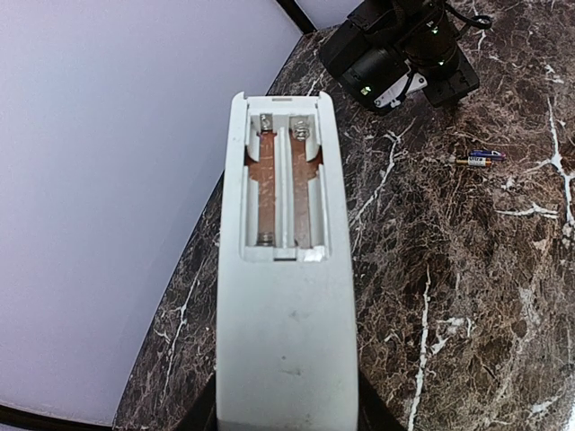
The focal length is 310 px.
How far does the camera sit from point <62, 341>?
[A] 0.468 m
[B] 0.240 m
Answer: [A] 0.468 m
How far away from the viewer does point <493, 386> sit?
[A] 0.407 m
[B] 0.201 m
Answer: [B] 0.201 m
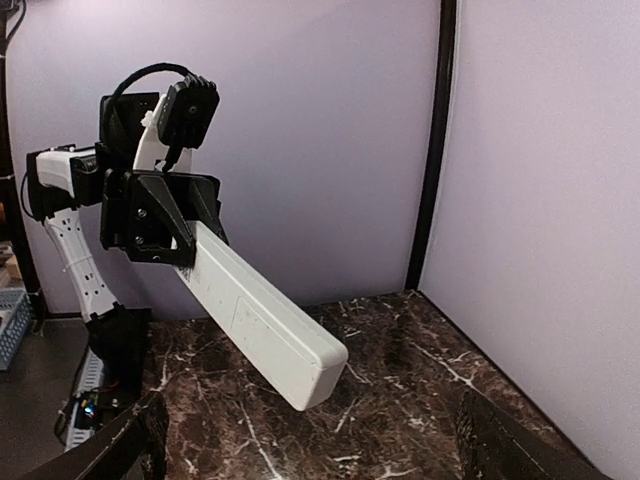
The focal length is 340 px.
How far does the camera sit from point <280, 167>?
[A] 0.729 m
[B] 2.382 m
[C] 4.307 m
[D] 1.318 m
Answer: [A] 0.729 m
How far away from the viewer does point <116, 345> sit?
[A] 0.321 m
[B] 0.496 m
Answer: [B] 0.496 m
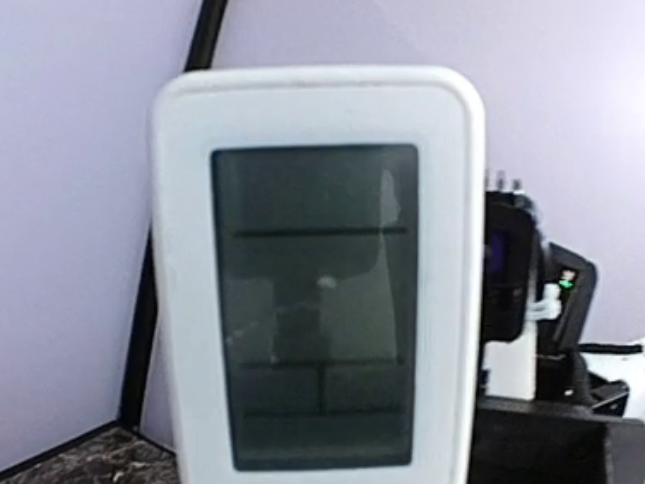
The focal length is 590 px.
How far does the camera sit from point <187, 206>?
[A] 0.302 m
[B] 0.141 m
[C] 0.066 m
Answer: [C] 0.066 m
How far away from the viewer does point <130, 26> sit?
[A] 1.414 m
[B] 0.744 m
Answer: [B] 0.744 m
